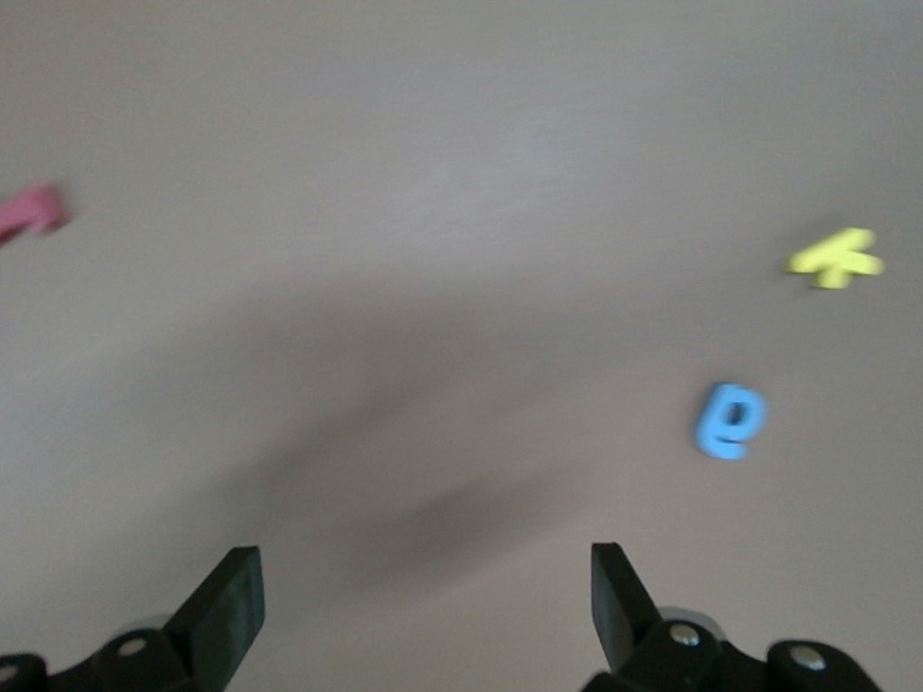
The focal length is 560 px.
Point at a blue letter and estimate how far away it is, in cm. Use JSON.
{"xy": [731, 418], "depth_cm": 25.3}
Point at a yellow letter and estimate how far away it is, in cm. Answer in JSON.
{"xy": [837, 258], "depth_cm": 24.7}
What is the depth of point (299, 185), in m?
0.227
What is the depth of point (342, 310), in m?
0.237
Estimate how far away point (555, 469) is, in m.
0.255
